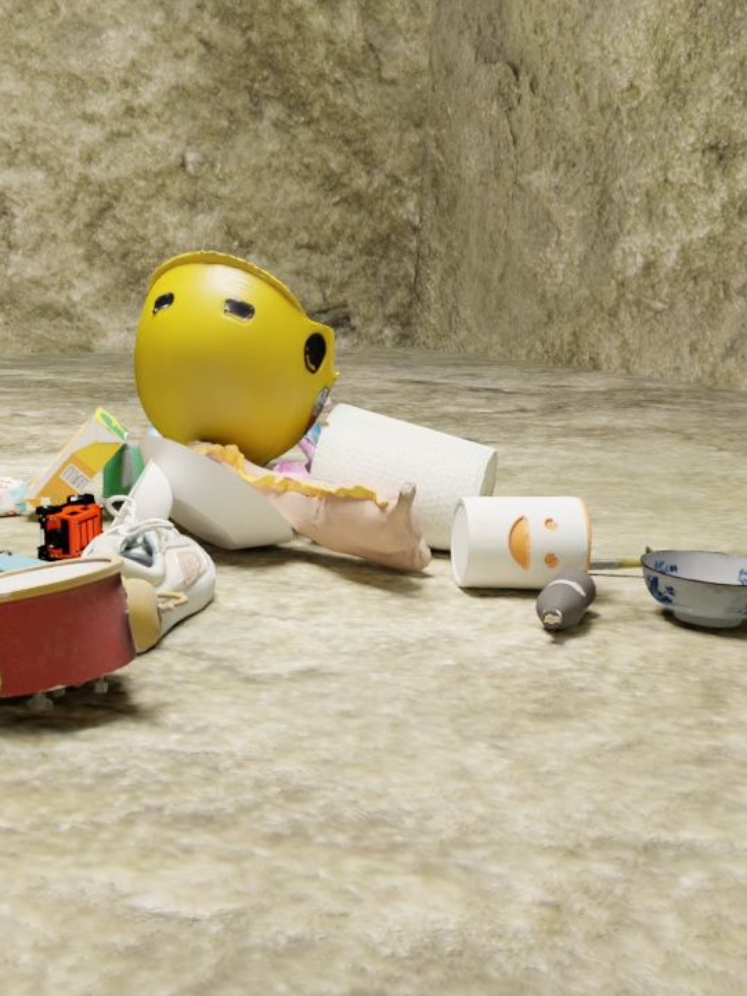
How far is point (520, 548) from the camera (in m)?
1.075
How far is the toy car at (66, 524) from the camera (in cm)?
118.1
